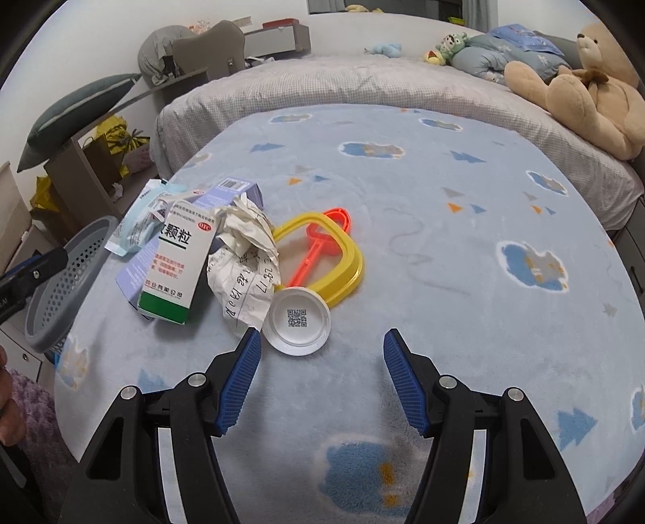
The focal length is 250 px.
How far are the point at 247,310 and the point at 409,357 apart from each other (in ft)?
0.274

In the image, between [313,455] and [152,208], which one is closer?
[313,455]

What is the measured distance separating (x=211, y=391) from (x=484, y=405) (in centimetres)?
9.6

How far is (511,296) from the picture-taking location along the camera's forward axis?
15.1cm

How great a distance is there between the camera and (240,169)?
0.985 feet

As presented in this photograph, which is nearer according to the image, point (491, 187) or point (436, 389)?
point (436, 389)

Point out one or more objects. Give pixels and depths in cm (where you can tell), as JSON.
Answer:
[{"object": "blue blanket", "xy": [464, 226], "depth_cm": 20.0}, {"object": "yellow ring", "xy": [335, 262]}, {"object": "white lid", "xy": [296, 321], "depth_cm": 14.6}, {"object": "crumpled paper", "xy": [246, 262], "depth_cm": 13.6}, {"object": "bed", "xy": [343, 85], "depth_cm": 43.6}, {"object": "teddy bear", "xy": [581, 89]}]

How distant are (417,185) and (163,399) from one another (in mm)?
275

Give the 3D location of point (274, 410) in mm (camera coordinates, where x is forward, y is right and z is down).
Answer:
(123, -27, 80)

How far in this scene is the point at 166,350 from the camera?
0.489 ft

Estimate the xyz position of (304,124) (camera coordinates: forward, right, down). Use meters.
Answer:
(0.388, -0.033, -0.261)

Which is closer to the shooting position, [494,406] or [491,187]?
[494,406]

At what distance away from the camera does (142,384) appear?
131mm

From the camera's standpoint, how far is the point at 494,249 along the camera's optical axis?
18.1cm

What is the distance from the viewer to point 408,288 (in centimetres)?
16.6

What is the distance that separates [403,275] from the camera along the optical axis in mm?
173

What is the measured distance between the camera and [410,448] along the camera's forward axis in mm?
102

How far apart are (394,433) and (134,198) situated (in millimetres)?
886
